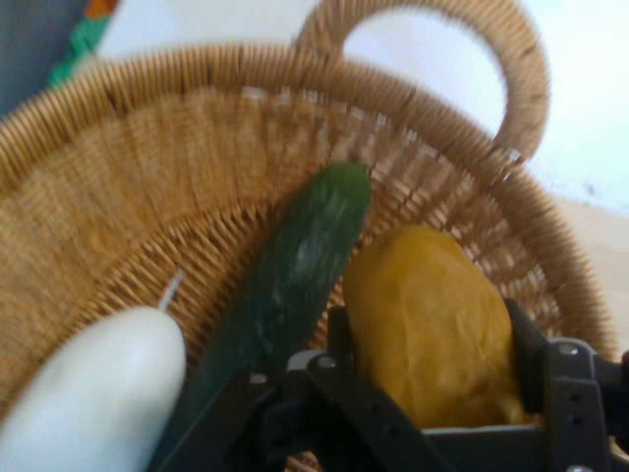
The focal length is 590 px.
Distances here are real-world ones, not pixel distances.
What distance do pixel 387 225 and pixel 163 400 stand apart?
139mm

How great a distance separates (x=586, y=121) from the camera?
15.15 inches

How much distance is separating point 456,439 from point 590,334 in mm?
148

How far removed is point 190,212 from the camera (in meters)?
0.29

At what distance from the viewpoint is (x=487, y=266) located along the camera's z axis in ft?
0.93

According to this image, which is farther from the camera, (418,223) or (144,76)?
(418,223)

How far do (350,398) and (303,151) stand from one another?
0.645 ft

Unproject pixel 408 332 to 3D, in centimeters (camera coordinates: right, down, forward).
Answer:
(2.4, 2.5, 15.2)

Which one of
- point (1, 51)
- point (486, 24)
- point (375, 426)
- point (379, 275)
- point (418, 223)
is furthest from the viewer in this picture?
point (1, 51)

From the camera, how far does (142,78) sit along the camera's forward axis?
248mm

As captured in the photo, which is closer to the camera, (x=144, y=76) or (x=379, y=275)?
(x=379, y=275)

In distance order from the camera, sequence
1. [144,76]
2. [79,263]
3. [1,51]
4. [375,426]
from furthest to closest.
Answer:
[1,51] > [79,263] > [144,76] > [375,426]

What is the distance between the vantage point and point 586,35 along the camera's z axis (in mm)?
407

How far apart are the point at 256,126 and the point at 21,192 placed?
107 mm

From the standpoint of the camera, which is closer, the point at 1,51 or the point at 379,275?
the point at 379,275

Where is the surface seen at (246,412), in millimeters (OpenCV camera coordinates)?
(-14, 36, 119)

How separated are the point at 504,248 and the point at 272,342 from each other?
0.11m

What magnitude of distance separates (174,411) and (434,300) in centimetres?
12.4

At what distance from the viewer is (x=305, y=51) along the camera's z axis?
10.16 inches

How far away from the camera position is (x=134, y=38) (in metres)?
0.34

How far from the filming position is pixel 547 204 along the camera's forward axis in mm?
245

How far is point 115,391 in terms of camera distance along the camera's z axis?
8.54 inches

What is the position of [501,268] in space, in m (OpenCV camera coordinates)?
(0.086, 0.016, 0.275)
